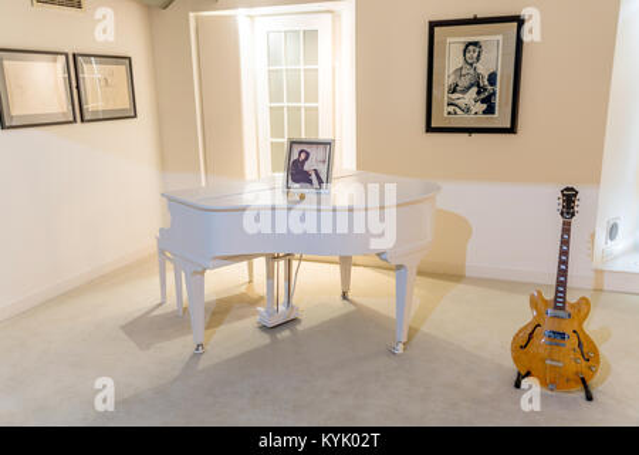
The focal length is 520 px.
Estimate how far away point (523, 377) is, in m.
2.33
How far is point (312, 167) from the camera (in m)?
2.69
